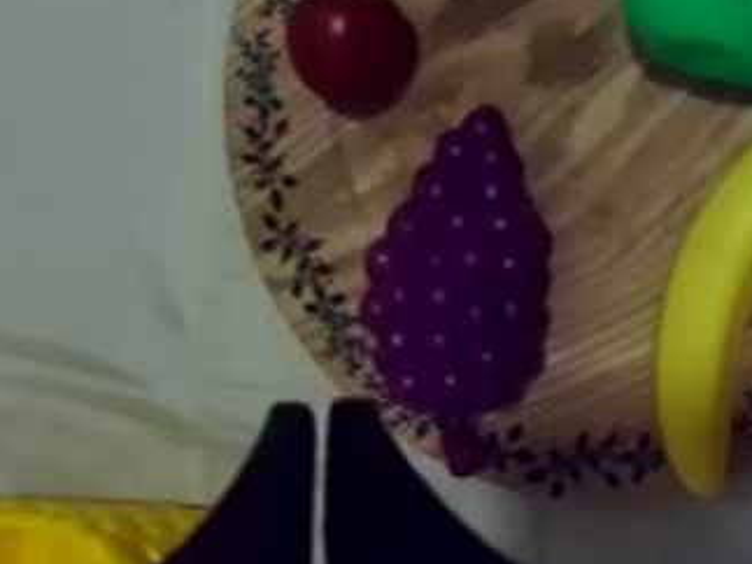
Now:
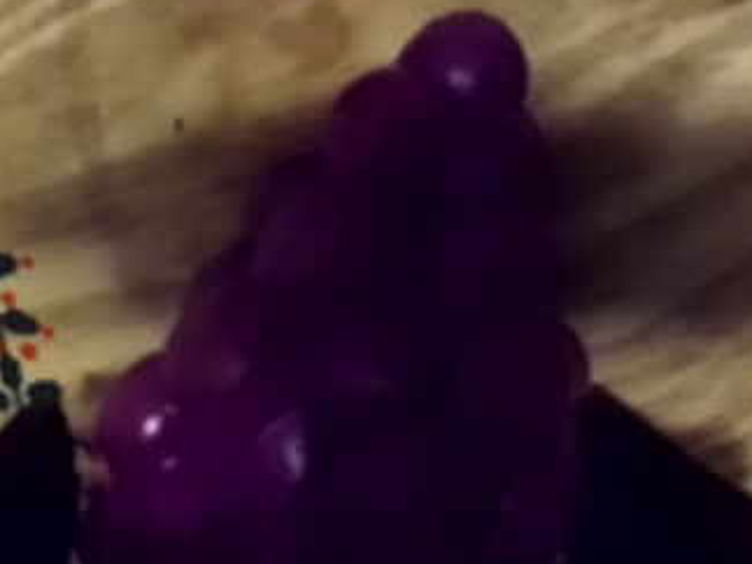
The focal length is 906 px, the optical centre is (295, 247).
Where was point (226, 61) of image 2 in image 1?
[401, 144]
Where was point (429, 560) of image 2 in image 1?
[479, 278]
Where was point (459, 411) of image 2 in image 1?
[482, 226]
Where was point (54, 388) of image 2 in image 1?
[341, 296]
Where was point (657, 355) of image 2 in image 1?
[588, 229]
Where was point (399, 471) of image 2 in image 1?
[463, 245]
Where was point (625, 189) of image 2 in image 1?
[559, 163]
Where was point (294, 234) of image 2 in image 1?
[423, 181]
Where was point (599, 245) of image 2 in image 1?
[554, 188]
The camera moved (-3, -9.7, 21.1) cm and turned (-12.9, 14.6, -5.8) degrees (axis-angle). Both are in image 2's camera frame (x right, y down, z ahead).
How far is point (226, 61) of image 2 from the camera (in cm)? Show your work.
In image 1: (401, 144)
Lens distortion: small
Corrected for the turn = (401, 144) rotated by (12.9, -14.6, 5.8) degrees = (189, -73)
Shift in y = -73 - 61 = -134 px
Pixels from centre = -73 - 247 = -320 px
Depth = (focal length × move down - pixels from centre × move ahead) / shift = (906 × (-9.7) - (-320) × 21.1) / (-134) = (-8788.2 - (-6752)) / (-134) = -2036.2 / (-134) = 15.2 cm
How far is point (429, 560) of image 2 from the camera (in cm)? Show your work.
In image 1: (479, 278)
Lens distortion: too large to triangulate
Depth ≈ 10.6 cm
